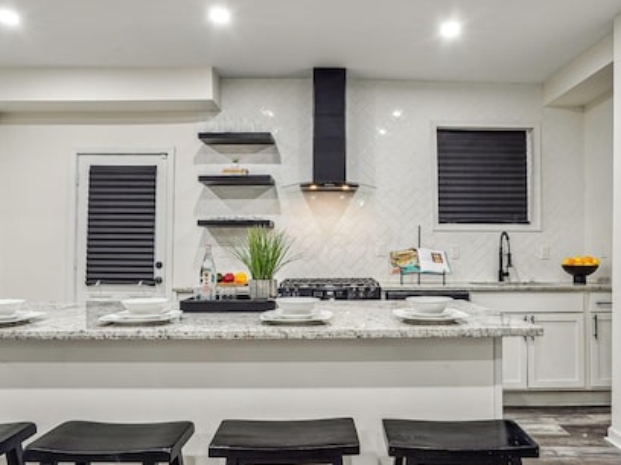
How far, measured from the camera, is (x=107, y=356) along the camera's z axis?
2101 millimetres

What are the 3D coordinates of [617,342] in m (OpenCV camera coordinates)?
(1.90, 0.68, 3.44)

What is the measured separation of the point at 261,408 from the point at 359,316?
0.49m

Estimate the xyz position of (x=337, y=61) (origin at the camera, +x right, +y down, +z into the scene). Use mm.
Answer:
(214, -1341, 4523)

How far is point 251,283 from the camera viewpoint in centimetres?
259

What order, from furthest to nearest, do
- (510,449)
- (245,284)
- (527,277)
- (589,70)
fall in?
(527,277) > (589,70) > (245,284) > (510,449)

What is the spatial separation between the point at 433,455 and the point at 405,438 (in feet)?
0.35

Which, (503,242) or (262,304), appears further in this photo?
(503,242)

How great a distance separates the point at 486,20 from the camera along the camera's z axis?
3.68 meters

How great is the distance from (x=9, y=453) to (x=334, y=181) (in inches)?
126

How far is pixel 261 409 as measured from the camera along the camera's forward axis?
2.07 meters

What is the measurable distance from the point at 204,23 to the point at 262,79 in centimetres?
125

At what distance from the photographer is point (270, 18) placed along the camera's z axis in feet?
12.2

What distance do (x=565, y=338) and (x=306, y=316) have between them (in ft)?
9.85

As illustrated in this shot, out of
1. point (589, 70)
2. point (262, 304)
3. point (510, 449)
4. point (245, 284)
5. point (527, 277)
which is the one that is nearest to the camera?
point (510, 449)

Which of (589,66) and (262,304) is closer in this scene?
(262,304)

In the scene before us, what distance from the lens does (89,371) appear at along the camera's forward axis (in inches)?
83.0

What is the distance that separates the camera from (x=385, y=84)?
5003 mm

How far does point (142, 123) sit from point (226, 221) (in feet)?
3.79

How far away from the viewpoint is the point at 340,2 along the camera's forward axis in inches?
136

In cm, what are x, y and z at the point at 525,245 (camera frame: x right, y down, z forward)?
(188, 11, 491)

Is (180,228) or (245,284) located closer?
(245,284)

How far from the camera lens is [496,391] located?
2.04 m
